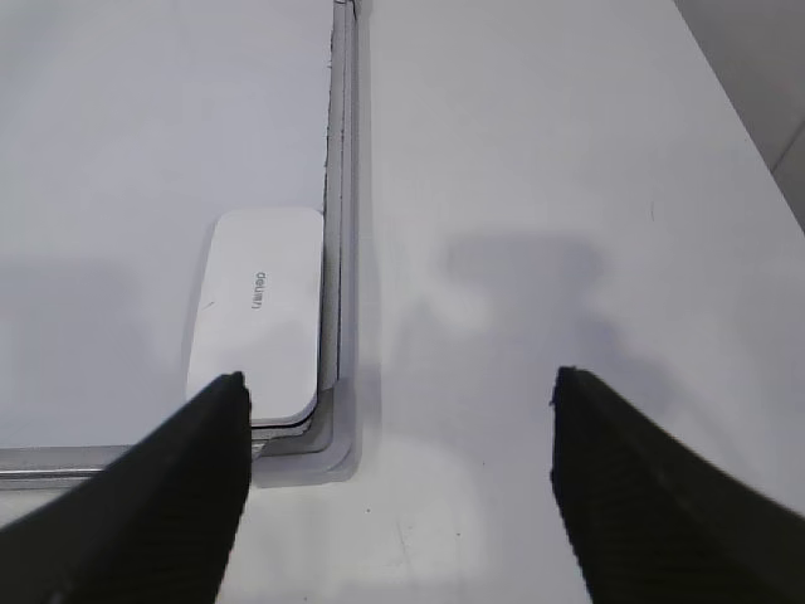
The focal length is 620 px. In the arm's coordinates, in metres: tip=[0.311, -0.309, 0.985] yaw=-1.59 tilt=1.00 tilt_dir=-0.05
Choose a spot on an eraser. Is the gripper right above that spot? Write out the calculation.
Eraser: pixel (257, 307)
Going straight down, the gripper lands at: (374, 563)
Error right in the image ≈ -0.060 m
Error up in the image ≈ 0.114 m
Image right, in the arm's axes = (cos(yaw), sin(yaw)) = (cos(-1.59), sin(-1.59)) = (-0.019, -1.000)
Image up, in the arm's axes = (-sin(yaw), cos(yaw)) = (1.000, -0.019)
Move = error right · image right + error up · image up = -0.060 · (-0.019, -1.000) + 0.114 · (1.000, -0.019) = (0.115, 0.058) m
Goal = tip + move = (0.311, -0.309) + (0.115, 0.058) = (0.426, -0.251) m
Distance to move = √(0.115² + 0.058²) = 0.129 m
Lined up (within 0.02 m)? 0.129 ≥ 0.02, so no
